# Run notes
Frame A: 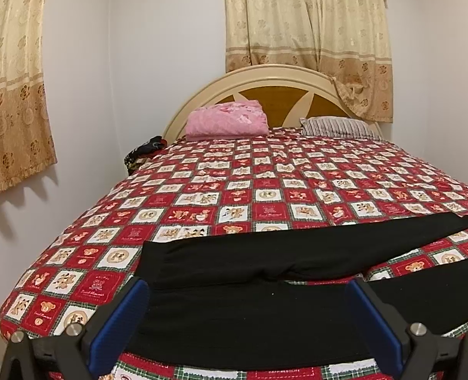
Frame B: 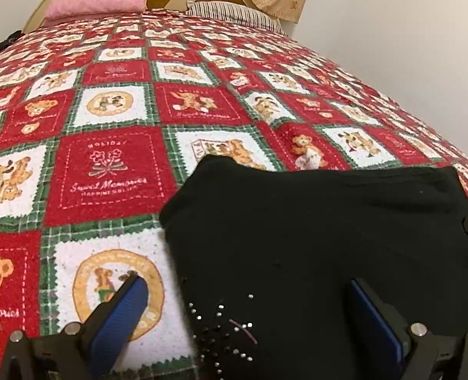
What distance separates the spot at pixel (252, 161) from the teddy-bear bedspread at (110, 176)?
The teddy-bear bedspread at (110, 176) lies at a distance from the spot at pixel (252, 161) of about 0.11 metres.

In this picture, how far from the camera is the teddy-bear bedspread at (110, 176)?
Judging by eye, the teddy-bear bedspread at (110, 176) is 0.15 metres from the camera.

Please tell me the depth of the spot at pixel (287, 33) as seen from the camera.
The estimated depth of the spot at pixel (287, 33) from the camera is 1.65 metres.

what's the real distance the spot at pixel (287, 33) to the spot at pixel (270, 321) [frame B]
The straight-line distance between the spot at pixel (287, 33) and the spot at pixel (270, 321) is 2.14 metres.

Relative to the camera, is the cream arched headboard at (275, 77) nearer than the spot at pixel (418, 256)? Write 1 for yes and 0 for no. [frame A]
0

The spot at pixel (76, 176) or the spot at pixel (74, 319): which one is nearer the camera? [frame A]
Comparing the spot at pixel (76, 176) with the spot at pixel (74, 319), the nearer to the camera is the spot at pixel (74, 319).

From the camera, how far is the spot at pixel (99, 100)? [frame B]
Measured from the camera, the spot at pixel (99, 100) is 0.21 metres away.

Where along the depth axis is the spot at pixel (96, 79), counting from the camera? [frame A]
The camera sees the spot at pixel (96, 79) at a depth of 1.65 metres.

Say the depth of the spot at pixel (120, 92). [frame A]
The distance from the camera to the spot at pixel (120, 92) is 1.95 metres.

